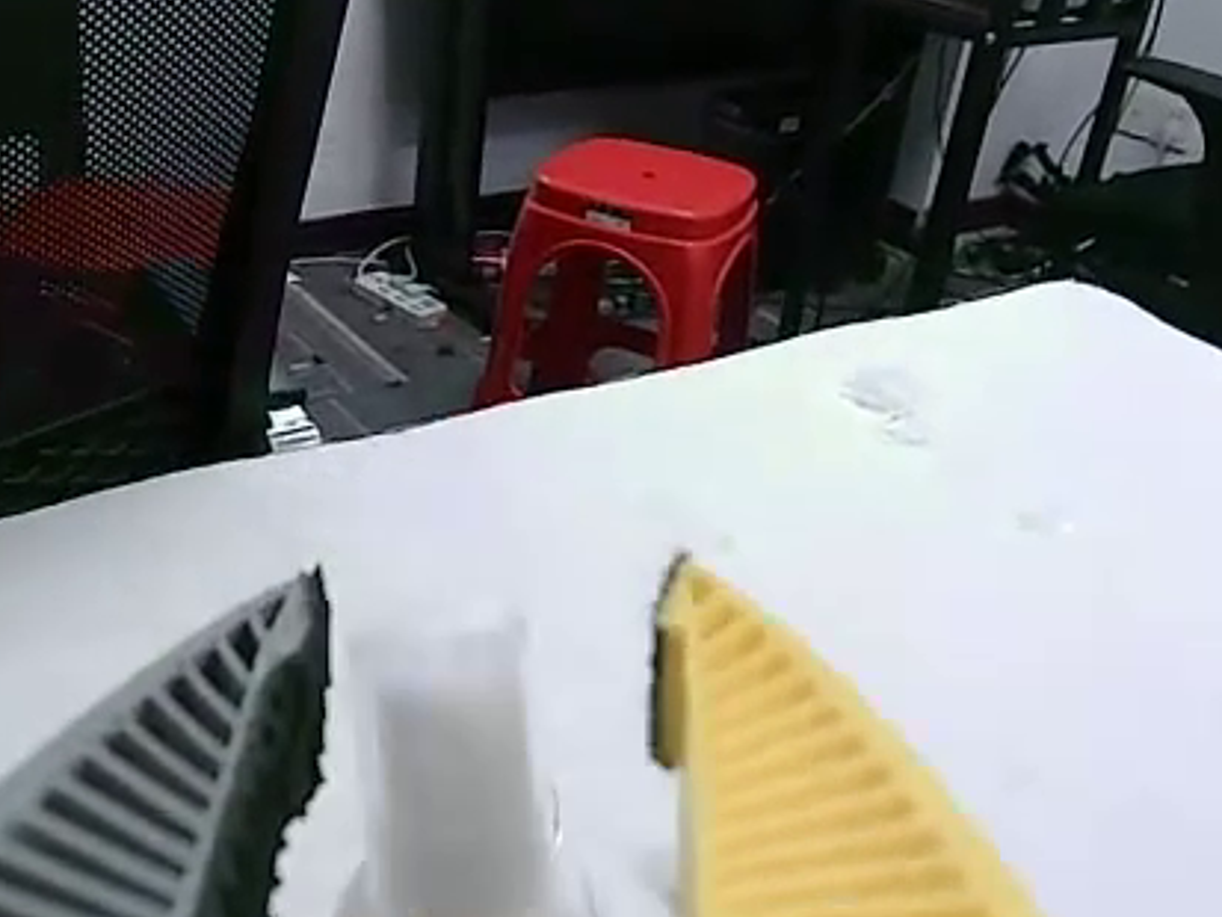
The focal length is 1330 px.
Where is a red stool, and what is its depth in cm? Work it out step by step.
Position in the image: (622, 252)
Edges: (504, 262), (750, 312)
Apparent size = sqrt((750 - 504)^2 + (312 - 262)^2) = 251 px
Actual size ≈ 37.6 cm
Distance = focal length * actual size / apparent size = 1330 * 37.6 / 251 = 199.2 cm
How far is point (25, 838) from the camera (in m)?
0.091
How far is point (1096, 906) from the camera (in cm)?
33.0
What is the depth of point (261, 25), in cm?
51.0
